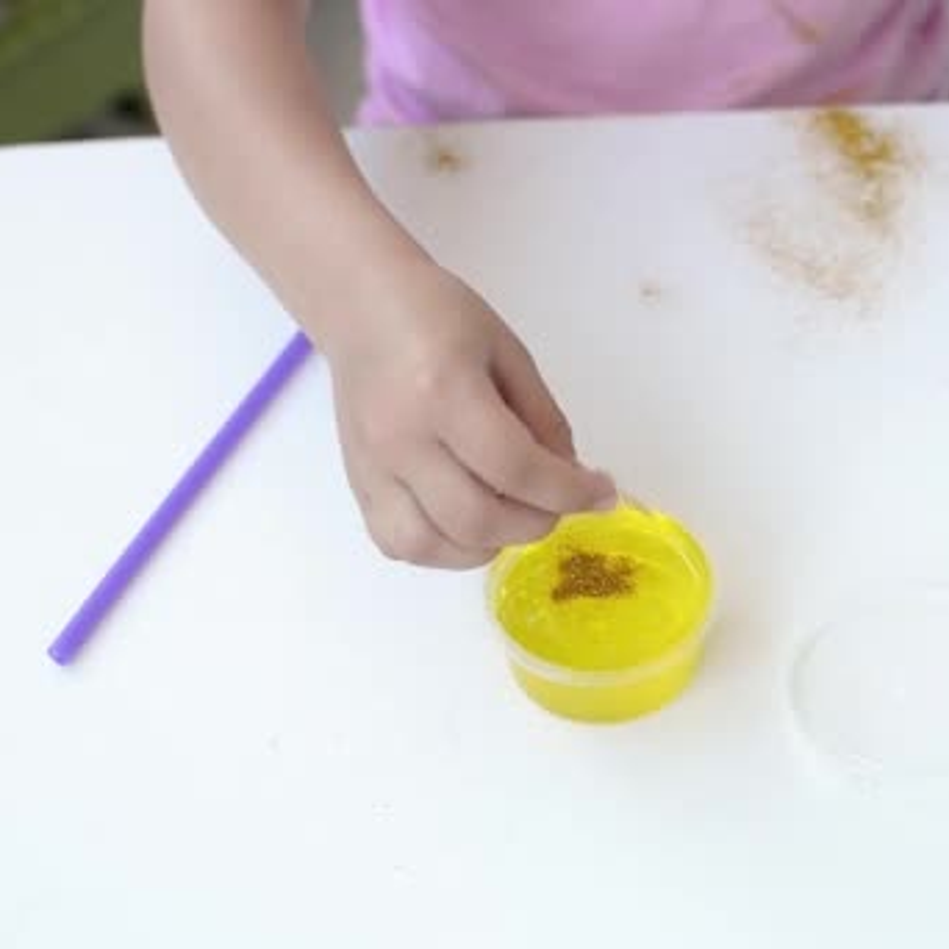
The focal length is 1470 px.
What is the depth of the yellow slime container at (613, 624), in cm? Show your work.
Edge pixels: (486, 603), (714, 603)
Actual size ≈ 8.8 cm
Size in the image = 714 - 486 = 228 px
Distance = focal length × actual size / size in the image = 1470 × 8.8 / 228 = 56.7 cm
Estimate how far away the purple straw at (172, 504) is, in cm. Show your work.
Edge pixels: (305, 339), (54, 663)
Actual size ≈ 17.0 cm
Size in the image = √((305 - 54)² + (663 - 339)²) = 410 px
Distance = focal length × actual size / size in the image = 1470 × 17.0 / 410 = 61.0 cm
